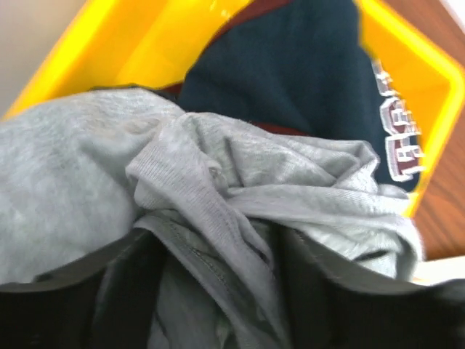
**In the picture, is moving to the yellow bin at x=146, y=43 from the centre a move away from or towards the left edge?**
towards

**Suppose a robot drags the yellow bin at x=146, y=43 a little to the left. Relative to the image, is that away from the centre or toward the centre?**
away from the centre

